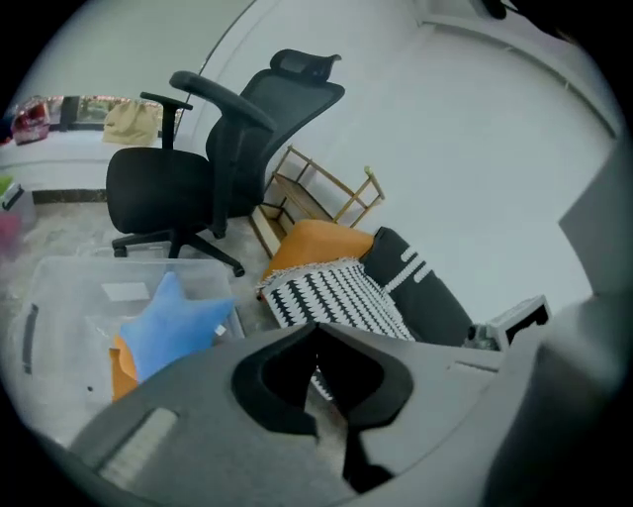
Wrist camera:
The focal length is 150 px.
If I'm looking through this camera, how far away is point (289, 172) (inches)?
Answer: 43.8 in
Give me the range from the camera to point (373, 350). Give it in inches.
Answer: 2.5 in
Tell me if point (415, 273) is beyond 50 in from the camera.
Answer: No
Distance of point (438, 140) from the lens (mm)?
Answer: 679 mm
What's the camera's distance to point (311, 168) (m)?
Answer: 1.174 m
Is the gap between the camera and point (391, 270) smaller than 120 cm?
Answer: Yes
